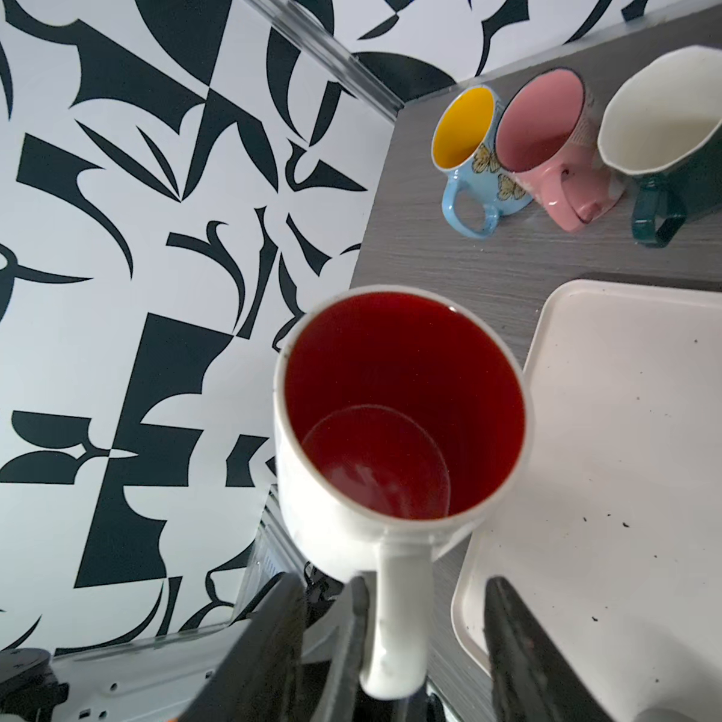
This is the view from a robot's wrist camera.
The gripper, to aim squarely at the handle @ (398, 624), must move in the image down.
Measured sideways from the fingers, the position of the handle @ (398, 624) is 0.3 cm to the right.
